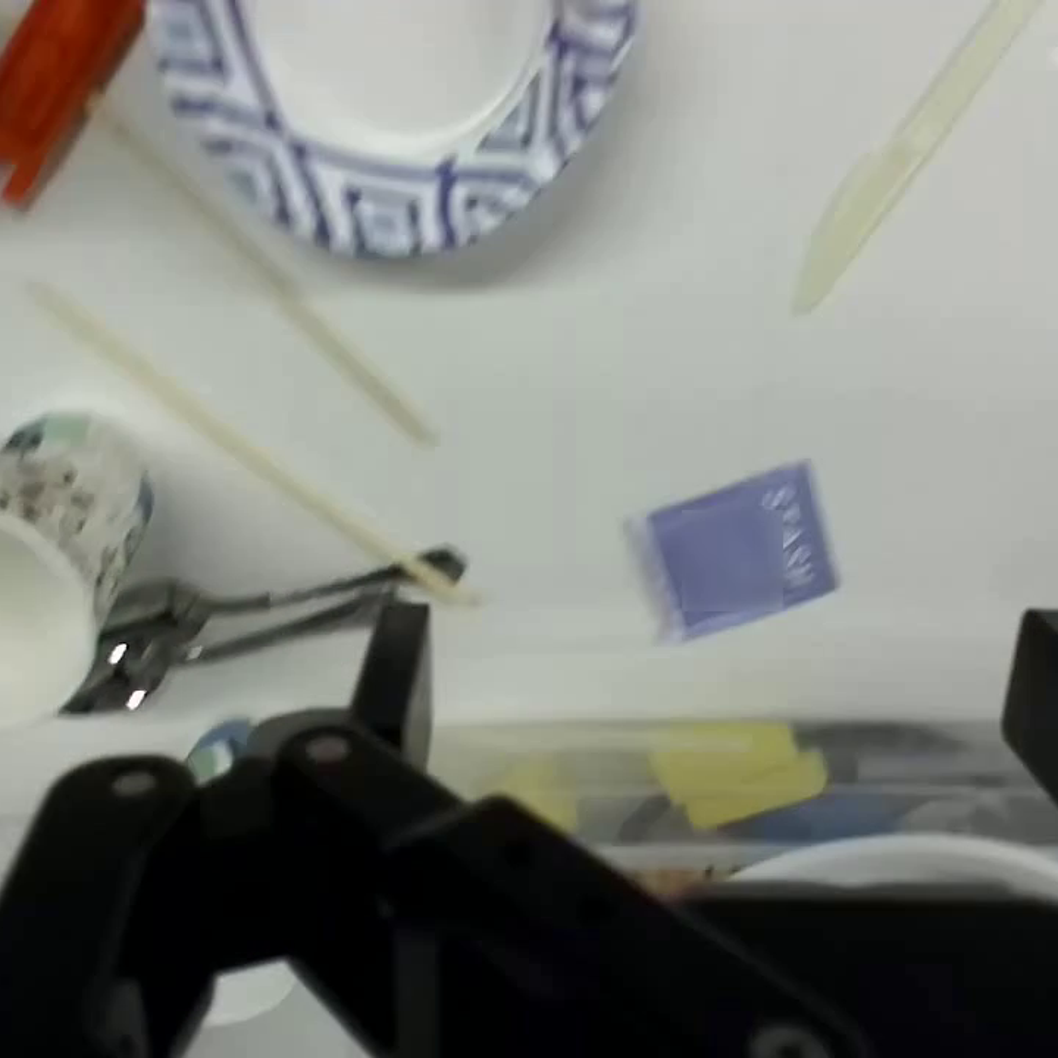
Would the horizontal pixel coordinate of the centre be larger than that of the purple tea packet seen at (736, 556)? No
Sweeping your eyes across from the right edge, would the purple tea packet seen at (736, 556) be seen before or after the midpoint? Before
